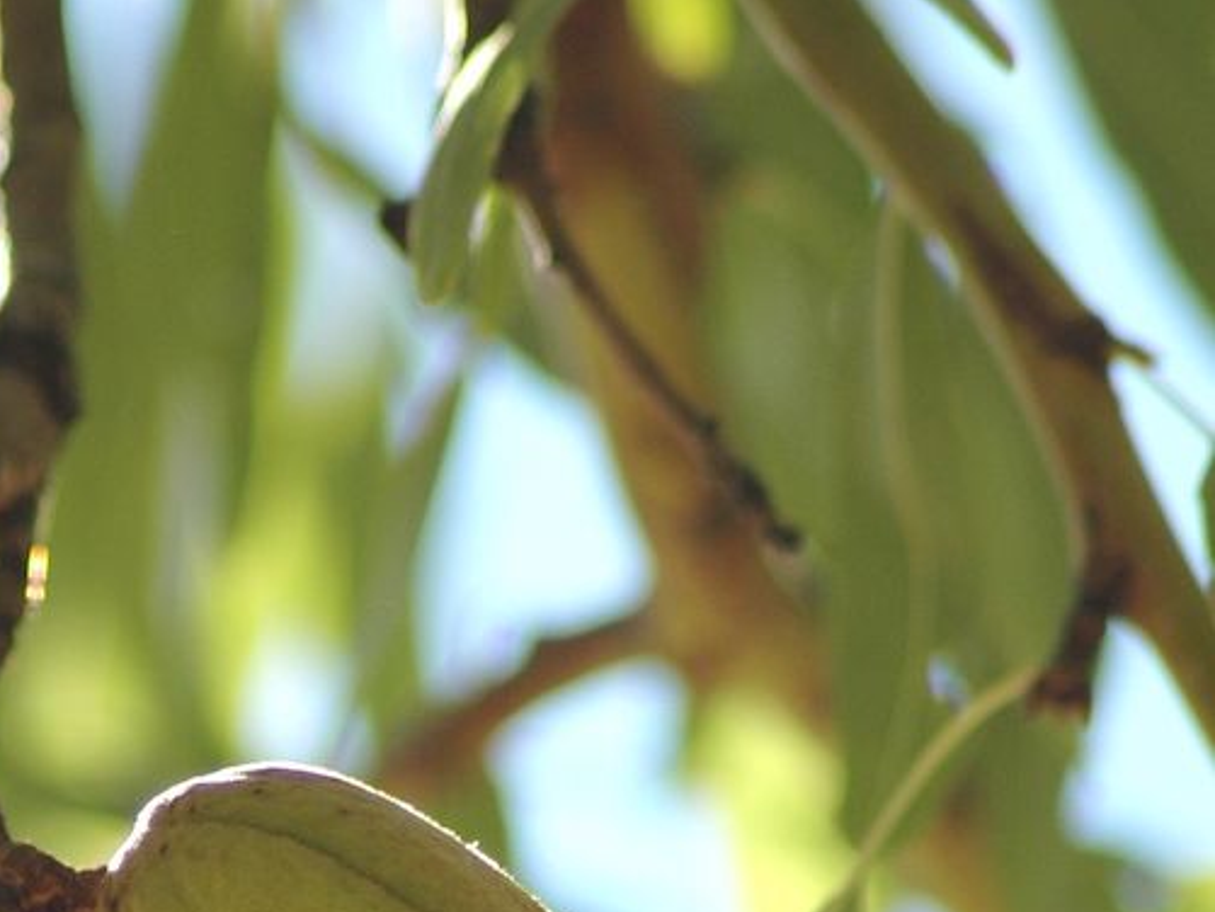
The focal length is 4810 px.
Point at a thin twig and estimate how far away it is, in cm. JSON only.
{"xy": [631, 343], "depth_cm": 39.3}
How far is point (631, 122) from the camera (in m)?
0.494
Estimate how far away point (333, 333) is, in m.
0.526
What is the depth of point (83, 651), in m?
0.505
